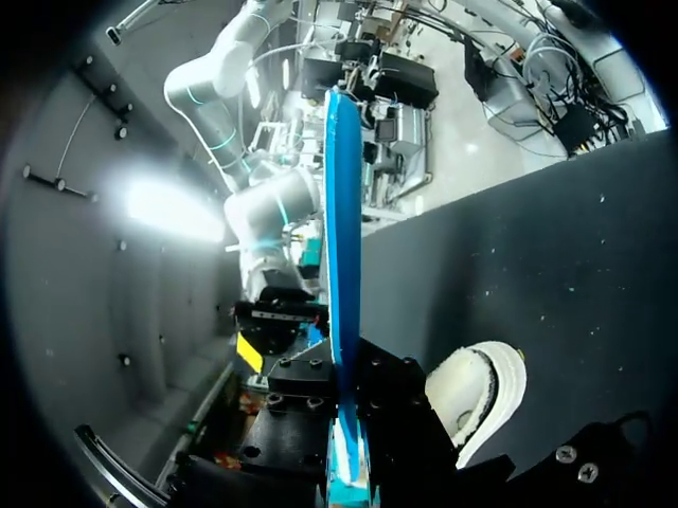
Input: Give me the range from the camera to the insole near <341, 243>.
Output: Approximately 0.07 m.
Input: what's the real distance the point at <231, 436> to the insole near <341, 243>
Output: Approximately 4.95 m.
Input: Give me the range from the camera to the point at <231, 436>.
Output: Approximately 2.89 m.
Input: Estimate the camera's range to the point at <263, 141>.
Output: Approximately 3.90 m.
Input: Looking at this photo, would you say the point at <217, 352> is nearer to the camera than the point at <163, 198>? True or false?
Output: False.
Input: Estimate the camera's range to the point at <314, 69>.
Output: Approximately 1.45 m.
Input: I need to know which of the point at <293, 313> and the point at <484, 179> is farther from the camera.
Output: The point at <484, 179>.
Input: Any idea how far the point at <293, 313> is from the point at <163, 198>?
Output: Approximately 2.16 m.
